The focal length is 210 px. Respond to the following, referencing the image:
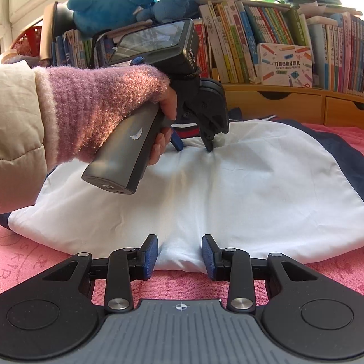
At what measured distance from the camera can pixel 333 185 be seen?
167 mm

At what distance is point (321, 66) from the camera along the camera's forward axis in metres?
0.34

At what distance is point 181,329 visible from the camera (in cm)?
4.5

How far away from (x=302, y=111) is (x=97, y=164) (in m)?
0.42

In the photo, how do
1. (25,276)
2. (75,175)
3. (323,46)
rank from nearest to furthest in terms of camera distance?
1. (25,276)
2. (75,175)
3. (323,46)

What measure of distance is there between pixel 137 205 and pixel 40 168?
108 millimetres

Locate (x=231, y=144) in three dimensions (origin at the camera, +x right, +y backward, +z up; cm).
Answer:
(6.0, -24.9, 4.7)

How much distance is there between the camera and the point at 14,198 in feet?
0.28

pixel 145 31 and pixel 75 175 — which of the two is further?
pixel 75 175

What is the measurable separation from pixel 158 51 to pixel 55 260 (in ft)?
0.68

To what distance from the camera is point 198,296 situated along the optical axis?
0.415ft

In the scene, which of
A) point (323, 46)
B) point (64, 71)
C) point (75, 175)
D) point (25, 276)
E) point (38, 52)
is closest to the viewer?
point (64, 71)

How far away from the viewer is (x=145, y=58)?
0.15m

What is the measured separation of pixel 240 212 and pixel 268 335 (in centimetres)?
12.9

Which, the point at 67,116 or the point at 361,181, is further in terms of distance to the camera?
the point at 361,181

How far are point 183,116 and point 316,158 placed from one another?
0.493 feet

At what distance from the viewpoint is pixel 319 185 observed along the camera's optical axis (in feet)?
0.56

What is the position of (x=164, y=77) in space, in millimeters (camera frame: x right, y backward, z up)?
(-13, -146, 81)

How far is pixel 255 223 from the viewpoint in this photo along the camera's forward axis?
151 millimetres

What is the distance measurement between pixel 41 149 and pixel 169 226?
0.12 meters

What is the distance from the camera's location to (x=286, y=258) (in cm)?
8.2

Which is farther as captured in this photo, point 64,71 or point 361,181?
point 361,181

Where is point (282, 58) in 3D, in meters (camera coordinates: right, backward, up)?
(0.201, -0.336, 0.253)
